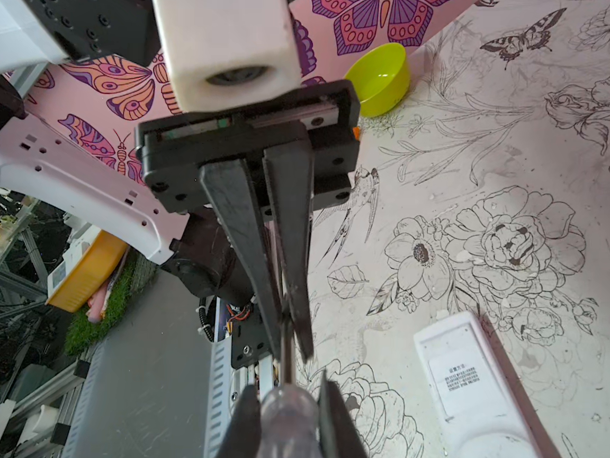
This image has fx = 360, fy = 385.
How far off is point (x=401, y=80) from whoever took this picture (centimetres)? about 48.4 cm
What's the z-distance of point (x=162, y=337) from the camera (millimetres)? about 613 mm
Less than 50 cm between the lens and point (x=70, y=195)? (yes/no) yes
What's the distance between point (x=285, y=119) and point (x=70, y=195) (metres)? about 0.297 m
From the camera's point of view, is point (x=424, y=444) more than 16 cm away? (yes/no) yes
